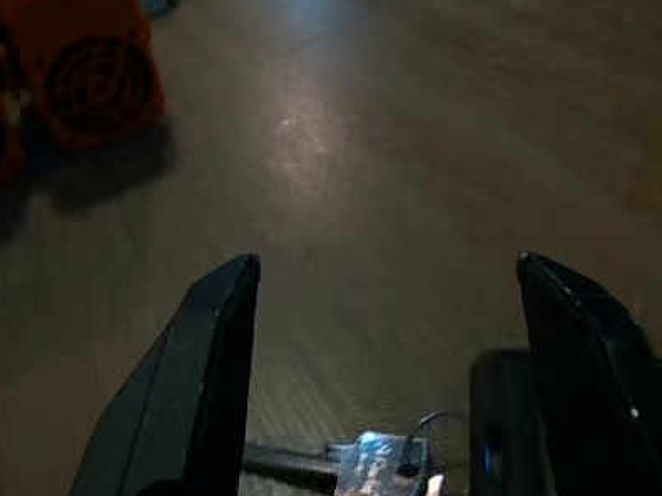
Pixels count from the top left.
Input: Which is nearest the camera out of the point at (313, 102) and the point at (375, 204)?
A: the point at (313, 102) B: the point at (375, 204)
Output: B
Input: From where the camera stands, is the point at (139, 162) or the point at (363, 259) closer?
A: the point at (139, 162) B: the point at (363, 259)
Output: B
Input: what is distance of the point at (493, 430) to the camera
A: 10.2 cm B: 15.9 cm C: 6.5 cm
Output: B
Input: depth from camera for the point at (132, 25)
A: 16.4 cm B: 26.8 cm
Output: B
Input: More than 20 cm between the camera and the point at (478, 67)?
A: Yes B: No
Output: A
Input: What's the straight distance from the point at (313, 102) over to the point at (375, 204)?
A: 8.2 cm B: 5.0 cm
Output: A
